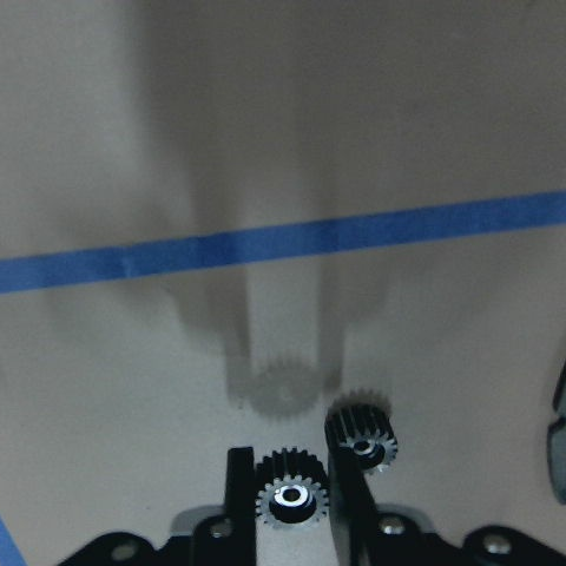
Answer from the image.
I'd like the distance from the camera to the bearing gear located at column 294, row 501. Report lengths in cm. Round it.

Approximately 17 centimeters.

